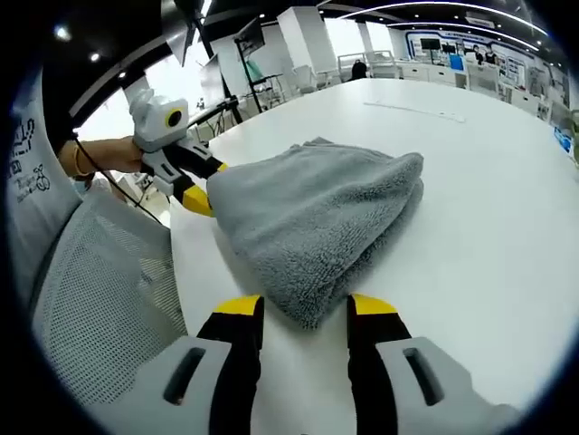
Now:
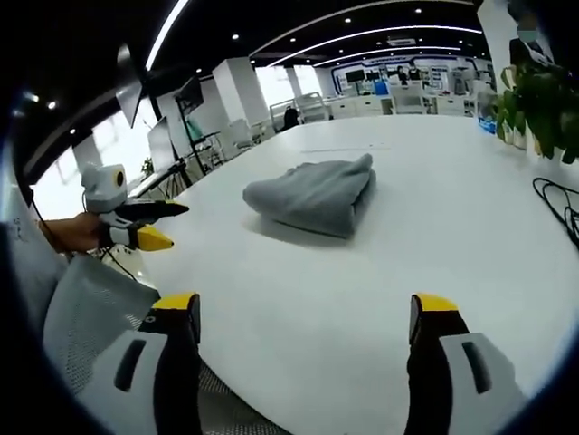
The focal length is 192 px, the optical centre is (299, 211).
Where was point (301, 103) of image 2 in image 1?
[372, 59]
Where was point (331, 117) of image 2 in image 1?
[401, 78]
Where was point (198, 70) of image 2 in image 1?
[261, 15]
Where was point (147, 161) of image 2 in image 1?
[202, 99]
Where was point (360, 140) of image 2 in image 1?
[430, 105]
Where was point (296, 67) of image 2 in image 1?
[368, 23]
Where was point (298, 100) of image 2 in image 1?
[369, 55]
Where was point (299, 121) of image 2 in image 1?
[368, 76]
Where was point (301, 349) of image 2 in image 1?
[286, 348]
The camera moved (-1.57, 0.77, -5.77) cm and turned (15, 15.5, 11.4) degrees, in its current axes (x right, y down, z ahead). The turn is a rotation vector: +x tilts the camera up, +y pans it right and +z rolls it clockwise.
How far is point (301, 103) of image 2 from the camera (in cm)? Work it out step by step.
Match in image 1: (372, 59)
Lens distortion: too large to triangulate
Depth ≈ 277.9 cm
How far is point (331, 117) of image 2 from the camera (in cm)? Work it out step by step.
Match in image 1: (401, 78)
Lens distortion: too large to triangulate
Depth ≈ 276.2 cm
